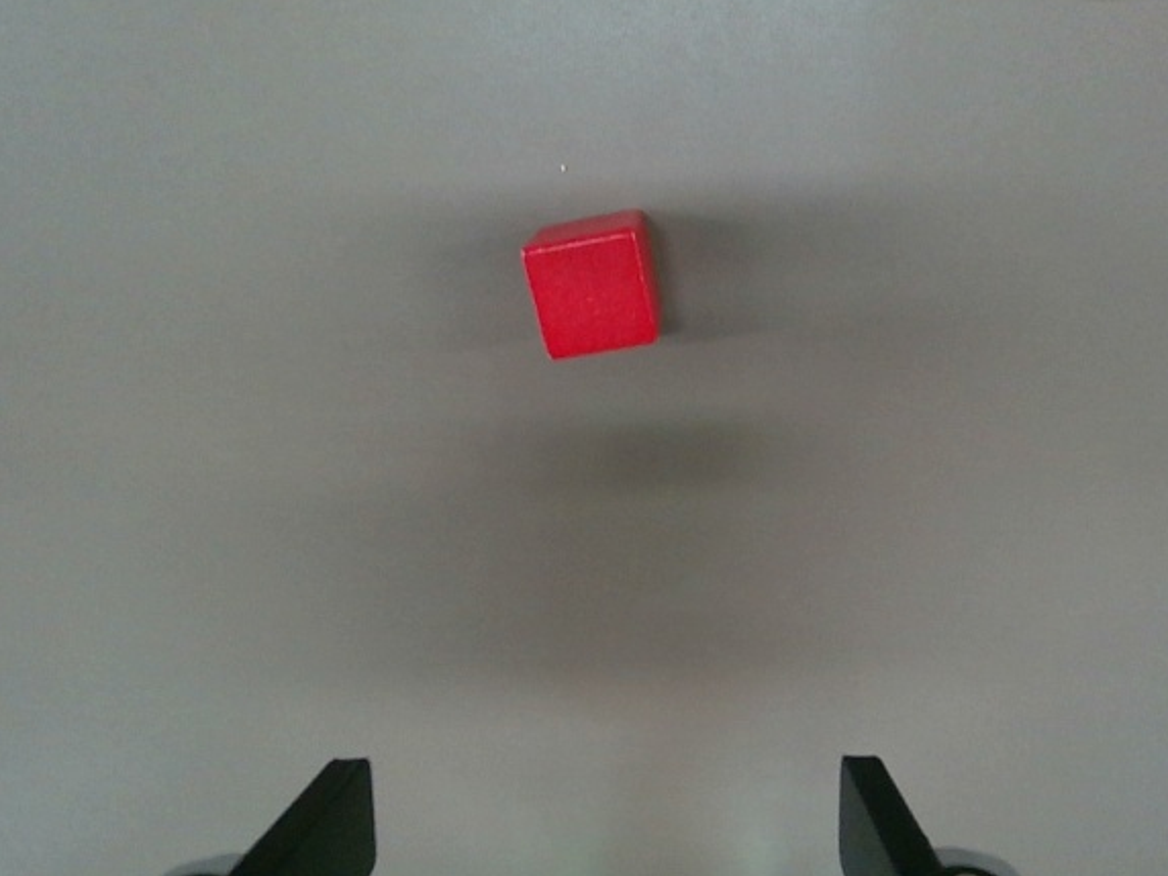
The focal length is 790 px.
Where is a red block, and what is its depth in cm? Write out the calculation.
Pixel: (591, 274)
Edges: (533, 296), (652, 274)
Apparent size = sqrt((652 - 533)**2 + (296 - 274)**2) = 121 px
Real size ~ 5.0 cm
Depth = focal length * real size / apparent size = 790 * 5.0 / 121 = 32.6 cm
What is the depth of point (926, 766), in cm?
51.2
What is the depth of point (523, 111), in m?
0.34
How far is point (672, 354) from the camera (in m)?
0.39
